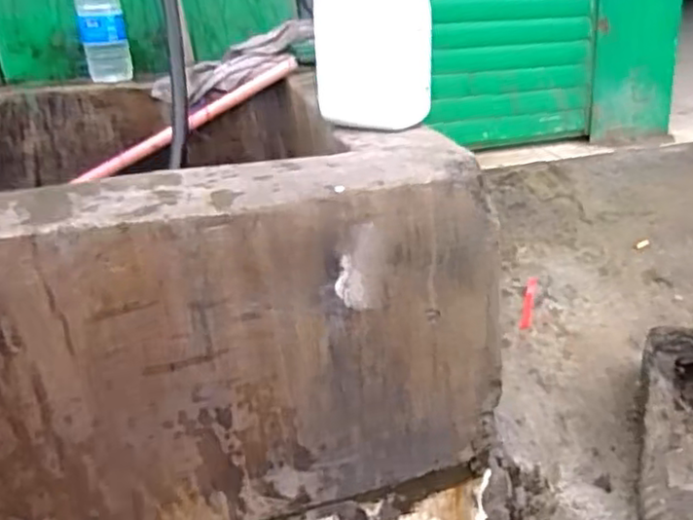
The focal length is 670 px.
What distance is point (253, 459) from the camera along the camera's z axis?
2.311 ft

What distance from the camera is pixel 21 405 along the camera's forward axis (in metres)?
0.624

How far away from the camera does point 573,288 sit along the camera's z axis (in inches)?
43.49

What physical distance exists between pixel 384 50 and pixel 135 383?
447 millimetres

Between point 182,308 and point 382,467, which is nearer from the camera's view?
point 182,308

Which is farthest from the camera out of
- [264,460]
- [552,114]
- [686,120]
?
[686,120]

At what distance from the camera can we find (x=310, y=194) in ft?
1.999

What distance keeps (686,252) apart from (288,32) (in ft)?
2.726

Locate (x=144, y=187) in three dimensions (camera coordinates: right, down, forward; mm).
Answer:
(-182, -68, 643)

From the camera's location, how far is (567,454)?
2.760 feet

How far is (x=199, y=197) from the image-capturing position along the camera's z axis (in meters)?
0.613

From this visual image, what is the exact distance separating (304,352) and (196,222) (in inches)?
6.60

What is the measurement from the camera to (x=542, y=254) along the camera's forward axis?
1187 millimetres

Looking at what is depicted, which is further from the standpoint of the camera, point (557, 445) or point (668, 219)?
point (668, 219)

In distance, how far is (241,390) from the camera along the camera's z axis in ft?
2.182

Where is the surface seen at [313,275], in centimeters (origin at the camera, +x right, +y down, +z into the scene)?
(-2.8, 1.3, 63.1)

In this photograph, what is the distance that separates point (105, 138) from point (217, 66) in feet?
0.711

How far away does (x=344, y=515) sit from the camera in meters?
0.781

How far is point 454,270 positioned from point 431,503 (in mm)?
316

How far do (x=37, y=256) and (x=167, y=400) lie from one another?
17.5 centimetres

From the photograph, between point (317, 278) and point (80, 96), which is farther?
point (80, 96)

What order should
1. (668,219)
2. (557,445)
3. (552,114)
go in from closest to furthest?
1. (557,445)
2. (668,219)
3. (552,114)

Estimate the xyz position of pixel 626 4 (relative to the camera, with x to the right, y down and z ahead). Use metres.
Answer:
(0.638, -0.584, 1.419)
